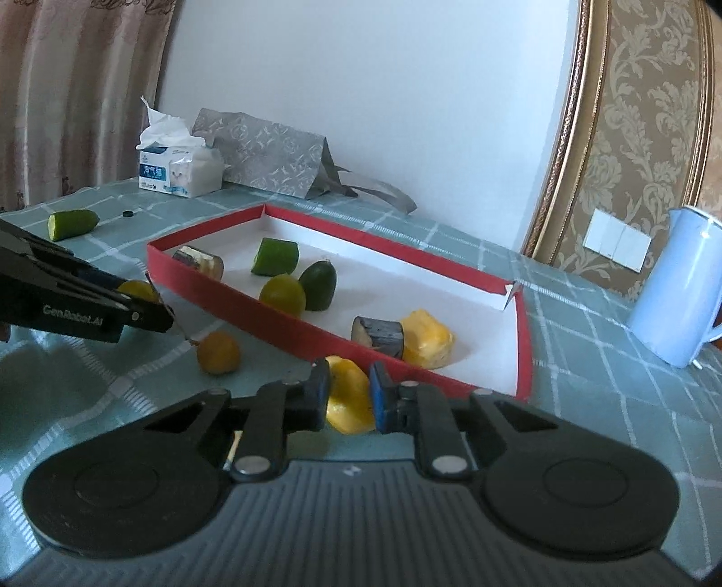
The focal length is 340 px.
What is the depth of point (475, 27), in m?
0.59
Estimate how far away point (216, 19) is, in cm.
78.5
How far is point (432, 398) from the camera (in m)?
0.09
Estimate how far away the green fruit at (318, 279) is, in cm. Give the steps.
True span ≈ 3.9 cm
Edges: (314, 263), (325, 309)
Apparent span = √((325 − 314)² + (309 − 263)²) = 47 px
Depth = focal length × true span ÷ apparent span = 340 × 3.9 ÷ 47 = 28.2 cm
